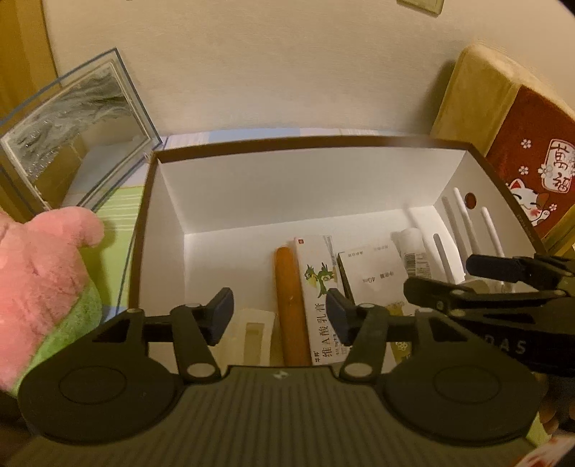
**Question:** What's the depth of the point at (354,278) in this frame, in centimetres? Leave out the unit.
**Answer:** 22.6

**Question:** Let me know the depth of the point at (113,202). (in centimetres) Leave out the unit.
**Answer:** 30.6

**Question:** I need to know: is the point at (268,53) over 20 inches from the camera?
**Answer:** nope

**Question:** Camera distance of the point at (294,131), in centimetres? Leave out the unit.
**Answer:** 41.9

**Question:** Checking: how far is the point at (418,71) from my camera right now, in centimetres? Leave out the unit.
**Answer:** 35.0

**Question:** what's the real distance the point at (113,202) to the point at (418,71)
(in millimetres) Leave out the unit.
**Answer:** 513

